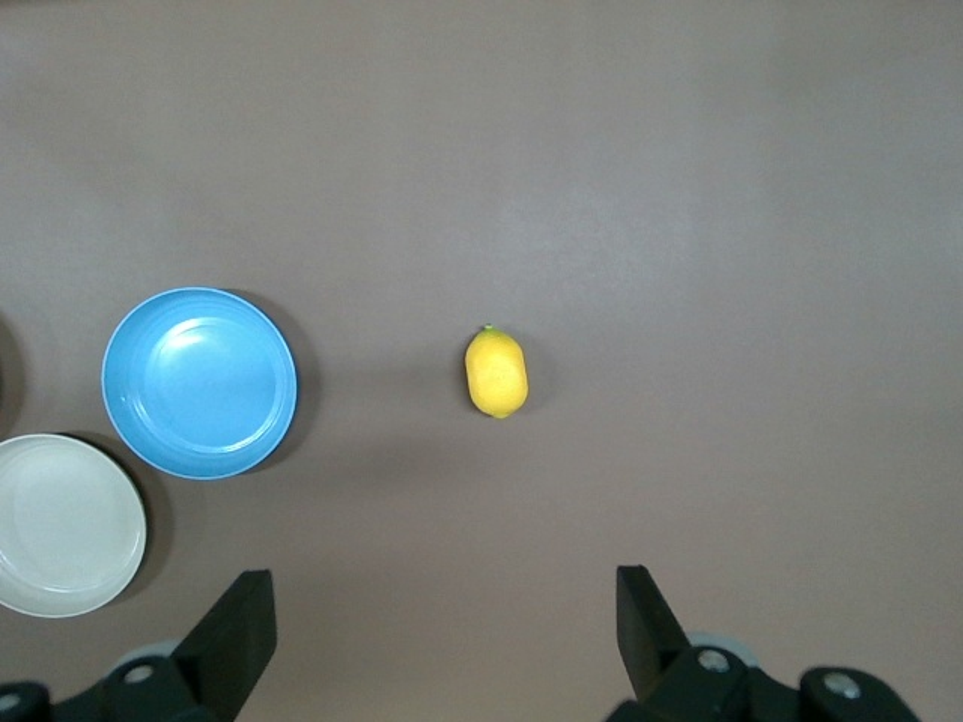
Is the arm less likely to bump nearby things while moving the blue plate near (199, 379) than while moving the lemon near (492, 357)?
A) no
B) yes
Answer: A)
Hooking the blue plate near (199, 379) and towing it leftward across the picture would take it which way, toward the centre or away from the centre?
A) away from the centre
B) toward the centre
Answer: A)
